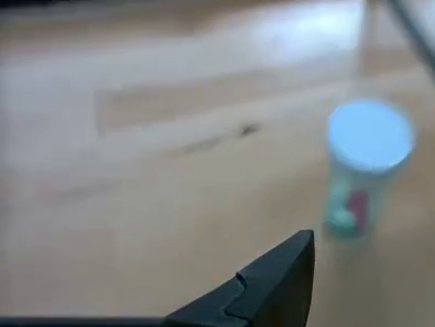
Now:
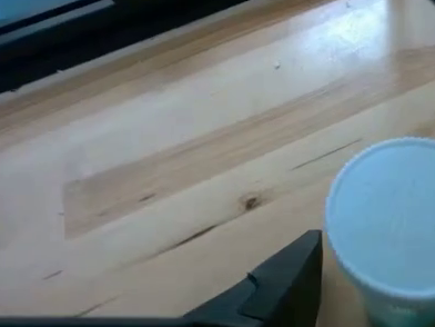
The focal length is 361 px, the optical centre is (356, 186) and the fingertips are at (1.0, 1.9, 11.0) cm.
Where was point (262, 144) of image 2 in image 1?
[259, 91]
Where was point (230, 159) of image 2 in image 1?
[234, 97]
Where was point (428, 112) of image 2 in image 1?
[379, 93]
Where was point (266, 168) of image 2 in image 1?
[261, 108]
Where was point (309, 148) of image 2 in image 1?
[294, 100]
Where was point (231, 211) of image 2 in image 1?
[233, 132]
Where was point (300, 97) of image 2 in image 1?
[290, 64]
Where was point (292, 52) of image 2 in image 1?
[286, 31]
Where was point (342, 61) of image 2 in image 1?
[323, 46]
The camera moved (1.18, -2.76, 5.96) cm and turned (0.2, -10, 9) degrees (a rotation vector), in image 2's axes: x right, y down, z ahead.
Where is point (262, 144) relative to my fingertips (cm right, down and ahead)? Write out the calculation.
Match in image 1: (259, 91)
Lens distortion: small
Without the rotation = (259, 91) rotated by (-0.2, 10, -9) degrees = (311, 106)
Disparity in x = 311 - 262 = 49 px
Pixels from centre = 311 - 356 = -45 px
Depth = (focal length × move right - pixels from centre × move ahead) / disparity = (361 × 1.18 - (-45) × 5.96) / 49 = (425.98 - (-268.2)) / 49 = 694.18 / 49 = 14.2 cm
Right of the camera = (x - centre x) × depth / focal length = (262 - 356) × 14.2 / 361 = -3.7 cm
Down from the camera = (y - centre y) × depth / focal length = (144 - 186) × 14.2 / 361 = -1.7 cm
From the fingertips = (right, down, depth) - fingertips = (-3.7, -1.7, 14.2) - (1.0, 1.9, 11.0) = (-4.7, -3.6, 3.2) cm
Between the fingers? no
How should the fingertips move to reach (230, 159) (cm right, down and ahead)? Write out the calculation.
Match in image 1: (234, 97)
Lens distortion: small
Without the rotation = (234, 97) rotated by (-0.2, 10, -9) degrees = (289, 117)
Disparity in x = 289 - 230 = 59 px
Pixels from centre = 289 - 356 = -67 px
Depth = (focal length × move right - pixels from centre × move ahead) / disparity = (361 × 1.18 - (-67) × 5.96) / 59 = (425.98 - (-399.32)) / 59 = 825.3 / 59 = 14.0 cm
Right of the camera = (x - centre x) × depth / focal length = (230 - 356) × 14.0 / 361 = -4.9 cm
Down from the camera = (y - centre y) × depth / focal length = (159 - 186) × 14.0 / 361 = -1.0 cm
From the fingertips = (right, down, depth) - fingertips = (-4.9, -1.0, 14.0) - (1.0, 1.9, 11.0) = (-5.9, -2.9, 3.0) cm
Between the fingers? no
